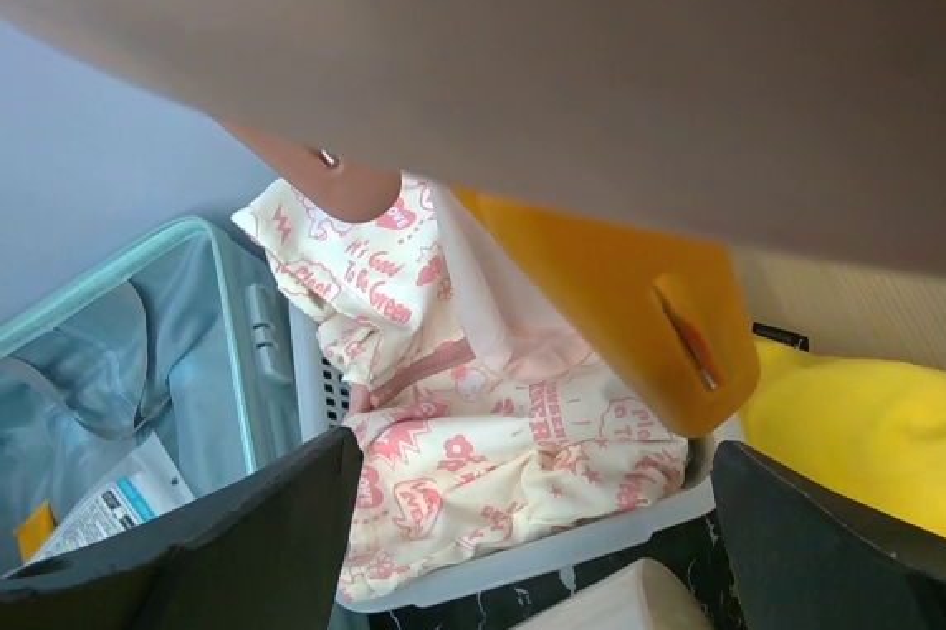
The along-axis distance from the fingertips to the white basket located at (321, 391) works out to 19.6 centimetres.
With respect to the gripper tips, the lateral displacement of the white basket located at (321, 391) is 14.5 centimetres to the left.
